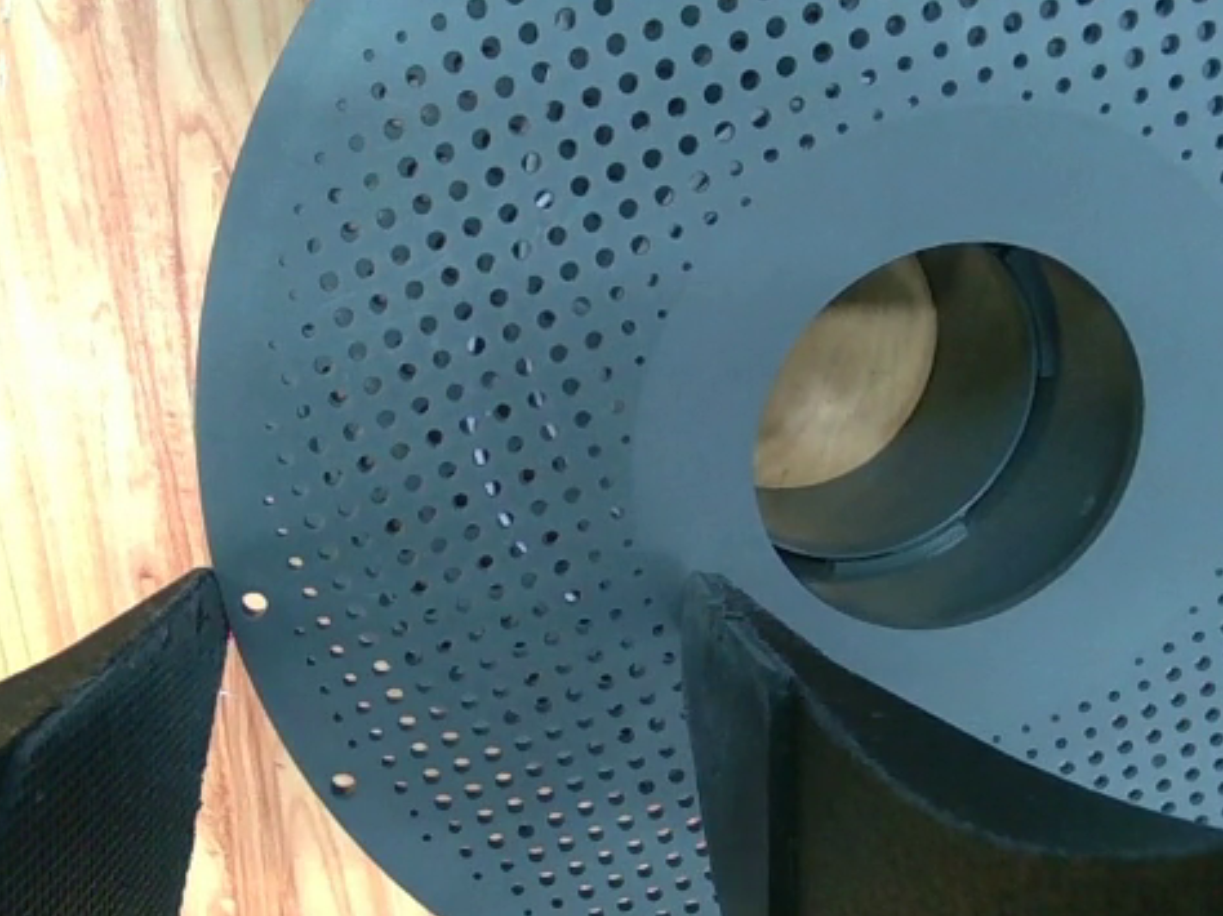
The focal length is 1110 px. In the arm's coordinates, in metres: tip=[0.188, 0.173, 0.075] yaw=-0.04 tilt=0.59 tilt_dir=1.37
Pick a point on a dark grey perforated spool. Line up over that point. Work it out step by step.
Dark grey perforated spool: at (1198, 68)
Spot straight below the gripper: (457, 601)
Gap right in the picture ≈ 0.092 m
Gap up in the picture ≈ 0.069 m
Picture right, in the arm's axes = (cos(yaw), sin(yaw)) = (cos(-0.04), sin(-0.04)) = (0.999, -0.040)
Picture up, in the arm's axes = (-sin(yaw), cos(yaw)) = (0.040, 0.999)
Move = gap right · picture right + gap up · picture up = 0.092 · (0.999, -0.040) + 0.069 · (0.040, 0.999) = (0.095, 0.065) m
Goal = tip + move = (0.188, 0.173) + (0.095, 0.065) = (0.283, 0.238) m
Length of the move = √(0.095² + 0.065²) = 0.115 m
Lined up already (within 0.02 m)? 0.115 ≥ 0.02, so no
